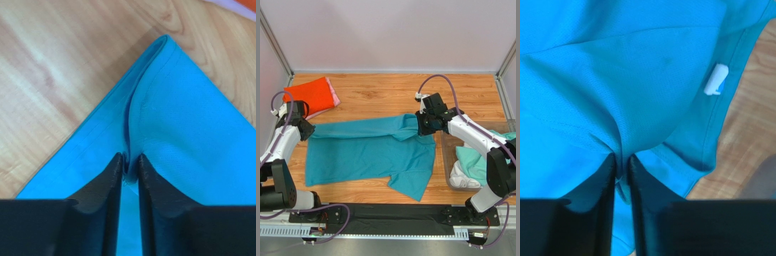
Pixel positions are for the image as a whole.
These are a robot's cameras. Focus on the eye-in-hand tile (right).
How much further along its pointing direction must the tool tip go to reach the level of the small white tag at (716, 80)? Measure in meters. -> 0.068 m
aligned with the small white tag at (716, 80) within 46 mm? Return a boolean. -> false
